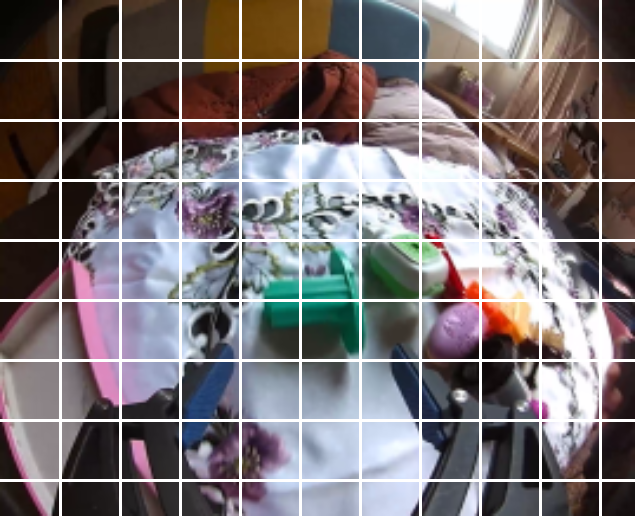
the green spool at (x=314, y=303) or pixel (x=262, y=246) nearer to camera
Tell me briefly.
The green spool at (x=314, y=303).

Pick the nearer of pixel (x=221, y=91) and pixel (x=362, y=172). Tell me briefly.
Should be pixel (x=362, y=172).

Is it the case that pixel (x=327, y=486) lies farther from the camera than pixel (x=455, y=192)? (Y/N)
N

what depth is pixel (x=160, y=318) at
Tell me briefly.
Somewhere near 0.158 meters.

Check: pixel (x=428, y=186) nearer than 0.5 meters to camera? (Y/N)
Y

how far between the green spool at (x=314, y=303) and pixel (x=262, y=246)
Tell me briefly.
The distance is about 0.080 meters.

